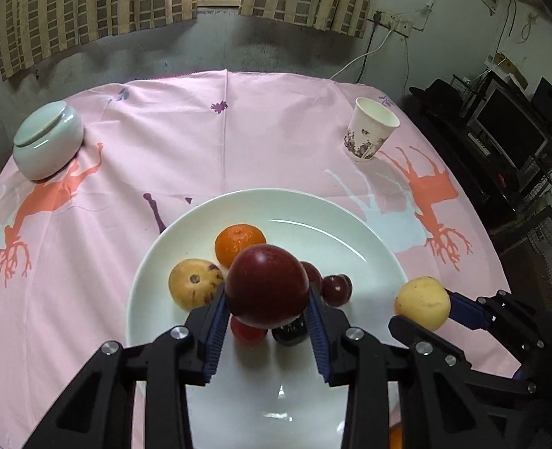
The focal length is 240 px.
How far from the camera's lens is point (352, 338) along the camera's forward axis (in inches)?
2.94

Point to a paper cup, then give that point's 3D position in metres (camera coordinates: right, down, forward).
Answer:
(369, 135), at (0.131, -0.124, 0.298)

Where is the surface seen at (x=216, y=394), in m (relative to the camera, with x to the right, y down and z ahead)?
(-0.047, 0.138, 0.152)

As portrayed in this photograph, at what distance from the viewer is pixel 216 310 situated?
0.094 metres

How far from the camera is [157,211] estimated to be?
23.4 cm

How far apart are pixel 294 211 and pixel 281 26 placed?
0.875 meters

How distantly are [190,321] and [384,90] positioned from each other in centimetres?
128.4

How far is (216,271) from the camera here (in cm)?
18.2

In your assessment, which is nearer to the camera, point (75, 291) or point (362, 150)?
point (75, 291)

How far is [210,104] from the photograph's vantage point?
357mm

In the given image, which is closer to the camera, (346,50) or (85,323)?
(85,323)

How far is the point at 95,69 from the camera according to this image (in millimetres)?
600

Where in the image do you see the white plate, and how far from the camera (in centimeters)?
(344, 237), 24.1 centimeters

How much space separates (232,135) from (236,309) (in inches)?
11.18

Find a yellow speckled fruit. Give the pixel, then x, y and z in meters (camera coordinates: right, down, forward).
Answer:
[193,284], at (-0.062, 0.046, 0.170)

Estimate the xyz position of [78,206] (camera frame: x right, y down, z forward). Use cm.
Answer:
(-24.3, -2.3, 21.7)

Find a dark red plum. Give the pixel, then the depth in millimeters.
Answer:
(267, 286), 97 millimeters

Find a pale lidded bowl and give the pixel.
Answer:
(48, 139)

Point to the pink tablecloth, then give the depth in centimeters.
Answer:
[227,137], 32.3 centimeters

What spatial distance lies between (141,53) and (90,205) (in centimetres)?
82.2

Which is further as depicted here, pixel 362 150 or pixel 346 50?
pixel 346 50

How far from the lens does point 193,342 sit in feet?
0.245

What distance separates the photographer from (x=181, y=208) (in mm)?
242
